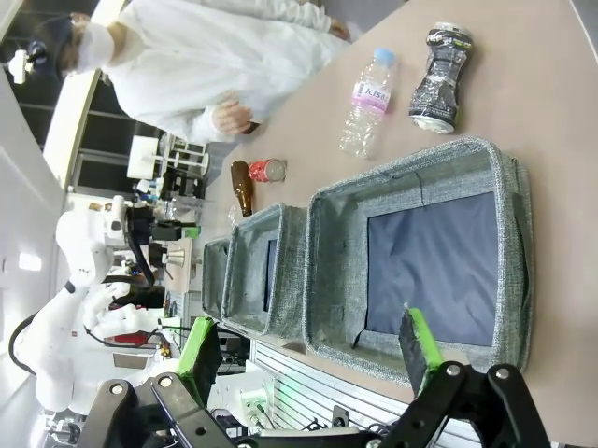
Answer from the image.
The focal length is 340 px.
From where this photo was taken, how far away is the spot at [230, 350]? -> The camera depth at the spot at [230, 350] is 253.0 centimetres.
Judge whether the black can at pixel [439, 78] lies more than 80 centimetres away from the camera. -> No.
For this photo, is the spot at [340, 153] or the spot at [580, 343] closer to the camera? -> Weighing the spot at [340, 153] against the spot at [580, 343] for camera distance, the nearer is the spot at [580, 343].
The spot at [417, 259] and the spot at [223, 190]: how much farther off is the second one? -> The extra depth of the spot at [223, 190] over the spot at [417, 259] is 79.5 centimetres.
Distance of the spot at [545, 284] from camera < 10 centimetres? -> No.
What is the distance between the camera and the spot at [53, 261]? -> The estimated depth of the spot at [53, 261] from the camera is 440.7 centimetres.
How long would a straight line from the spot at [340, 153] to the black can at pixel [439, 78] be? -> The estimated distance from the black can at pixel [439, 78] to the spot at [340, 153] is 25.6 centimetres.
